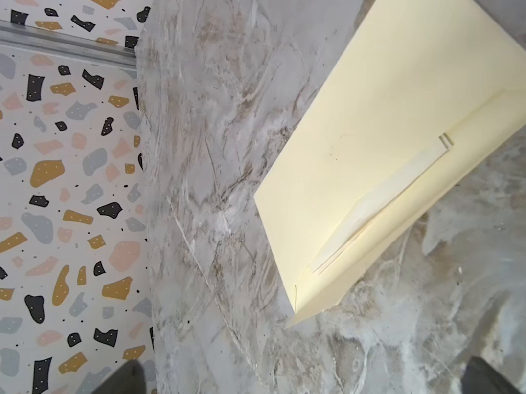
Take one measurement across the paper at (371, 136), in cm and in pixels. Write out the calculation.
True size ≈ 21.6 cm
Opposite edges: (269, 241), (488, 16)
Apparent size = sqrt((488 - 269)^2 + (241 - 16)^2) = 314 px
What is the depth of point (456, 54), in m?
0.160
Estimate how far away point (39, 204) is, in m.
0.623
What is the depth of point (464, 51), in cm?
15.8
